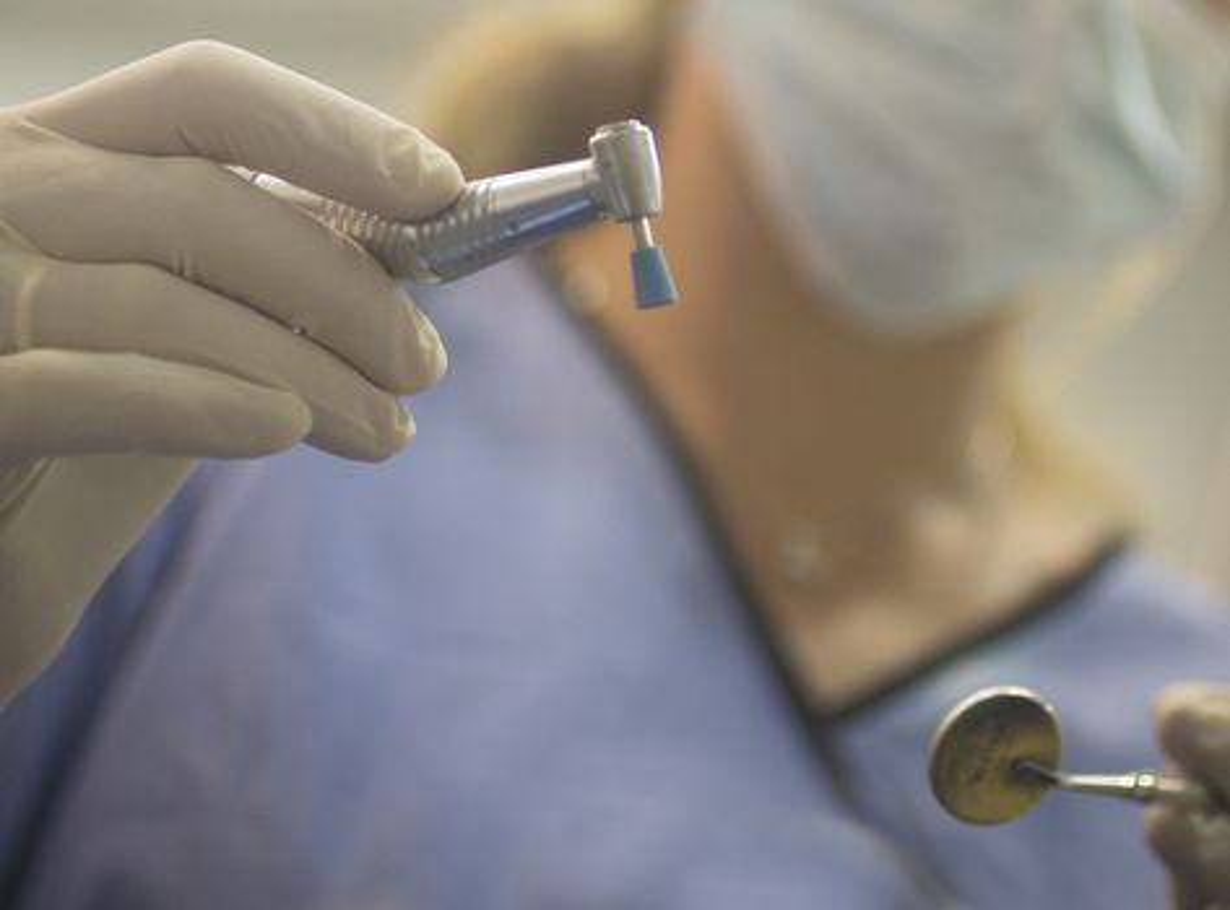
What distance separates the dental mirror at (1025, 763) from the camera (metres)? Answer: 0.391 metres.
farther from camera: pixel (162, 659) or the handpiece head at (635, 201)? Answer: Pixel (162, 659).
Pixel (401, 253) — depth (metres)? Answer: 0.348 metres.
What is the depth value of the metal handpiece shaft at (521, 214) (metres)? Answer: 0.335 metres.
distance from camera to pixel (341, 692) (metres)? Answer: 0.531 metres.
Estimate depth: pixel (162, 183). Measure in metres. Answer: 0.348 metres.
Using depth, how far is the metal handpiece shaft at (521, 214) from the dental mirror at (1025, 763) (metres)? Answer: 0.128 metres.
